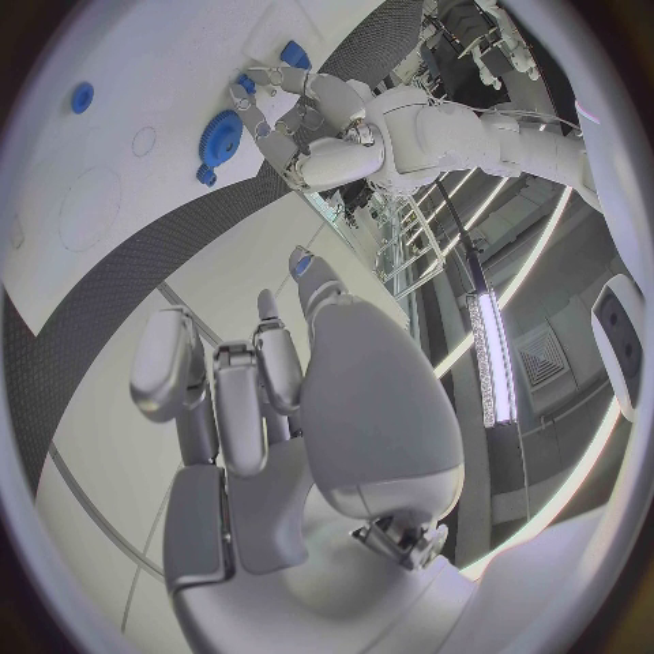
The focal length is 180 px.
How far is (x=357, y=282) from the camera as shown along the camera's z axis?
1270 millimetres

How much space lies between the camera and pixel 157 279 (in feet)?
0.729

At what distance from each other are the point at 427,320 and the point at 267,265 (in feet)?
8.071

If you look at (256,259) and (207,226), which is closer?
(207,226)

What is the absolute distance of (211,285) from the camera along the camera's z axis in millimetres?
727

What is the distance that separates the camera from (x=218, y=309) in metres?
0.728

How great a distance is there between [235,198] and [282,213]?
30.82 inches

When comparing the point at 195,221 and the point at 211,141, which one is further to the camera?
the point at 195,221

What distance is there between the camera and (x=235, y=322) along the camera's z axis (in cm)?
76.4

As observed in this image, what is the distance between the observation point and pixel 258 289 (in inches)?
33.52

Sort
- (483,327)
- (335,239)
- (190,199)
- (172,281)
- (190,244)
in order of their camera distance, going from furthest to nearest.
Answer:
(335,239), (172,281), (483,327), (190,244), (190,199)

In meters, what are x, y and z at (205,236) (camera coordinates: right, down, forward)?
(-0.224, -0.138, 0.296)

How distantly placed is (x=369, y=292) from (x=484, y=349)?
0.919 metres

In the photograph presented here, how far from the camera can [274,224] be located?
0.965 m

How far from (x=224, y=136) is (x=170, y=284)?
29.27 inches

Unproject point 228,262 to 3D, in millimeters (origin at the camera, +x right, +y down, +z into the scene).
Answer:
(-441, -241, 786)

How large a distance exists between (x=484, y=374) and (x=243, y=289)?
98.9cm

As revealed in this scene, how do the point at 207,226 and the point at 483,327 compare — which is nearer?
the point at 207,226

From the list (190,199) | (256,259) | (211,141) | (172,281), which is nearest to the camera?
(211,141)

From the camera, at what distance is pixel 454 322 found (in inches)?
81.99

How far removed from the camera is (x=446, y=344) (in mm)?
2104

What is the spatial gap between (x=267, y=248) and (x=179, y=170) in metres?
0.819

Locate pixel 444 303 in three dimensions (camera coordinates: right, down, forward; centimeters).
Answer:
(180.4, -26.4, 231.9)
